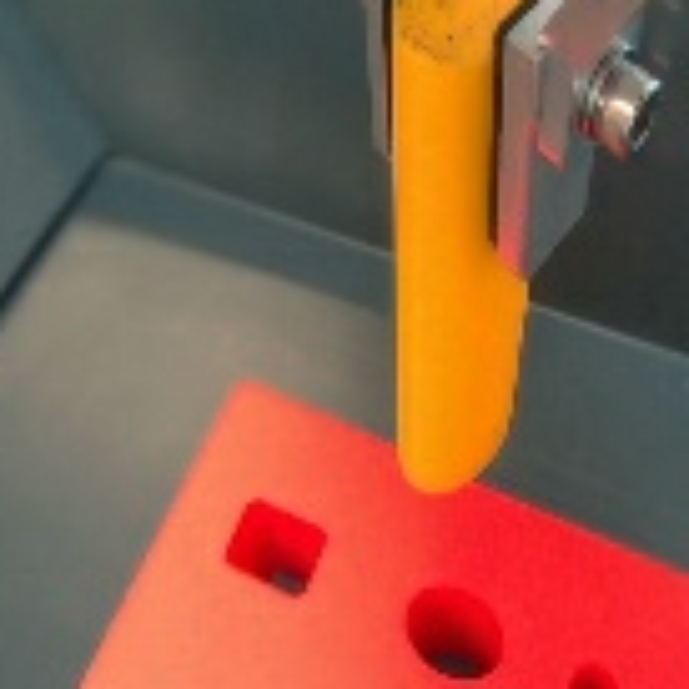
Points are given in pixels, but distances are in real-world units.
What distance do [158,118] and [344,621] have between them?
276 millimetres

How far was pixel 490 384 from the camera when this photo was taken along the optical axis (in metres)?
0.167

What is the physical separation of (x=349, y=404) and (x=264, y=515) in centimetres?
8.5

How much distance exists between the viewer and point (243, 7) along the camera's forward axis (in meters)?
0.412

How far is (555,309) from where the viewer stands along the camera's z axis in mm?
417

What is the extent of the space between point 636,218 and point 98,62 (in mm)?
314

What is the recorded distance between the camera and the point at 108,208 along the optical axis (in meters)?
0.487

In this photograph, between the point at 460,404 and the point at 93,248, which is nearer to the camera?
the point at 460,404

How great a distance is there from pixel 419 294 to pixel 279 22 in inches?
11.30

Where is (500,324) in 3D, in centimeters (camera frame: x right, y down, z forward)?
(3.2, -0.3, 15.6)

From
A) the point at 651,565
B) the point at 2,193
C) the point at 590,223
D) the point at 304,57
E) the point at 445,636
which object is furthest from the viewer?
the point at 2,193

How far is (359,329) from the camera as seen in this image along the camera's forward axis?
0.424m

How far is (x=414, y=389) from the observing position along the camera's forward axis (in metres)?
0.170

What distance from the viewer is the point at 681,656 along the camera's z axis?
10.80 inches

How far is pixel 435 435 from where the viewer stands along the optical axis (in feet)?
0.575

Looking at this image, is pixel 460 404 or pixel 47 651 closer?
pixel 460 404

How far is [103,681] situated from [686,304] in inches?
11.56

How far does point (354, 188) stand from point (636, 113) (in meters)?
0.336

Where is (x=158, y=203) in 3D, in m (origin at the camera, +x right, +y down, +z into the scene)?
(-0.110, -0.064, 0.485)

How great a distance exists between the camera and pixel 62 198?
1.597 feet

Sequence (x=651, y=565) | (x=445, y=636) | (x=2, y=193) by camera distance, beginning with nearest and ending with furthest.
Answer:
(x=651, y=565) → (x=445, y=636) → (x=2, y=193)

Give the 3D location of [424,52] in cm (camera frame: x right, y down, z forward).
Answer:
(1.2, -3.3, 11.6)
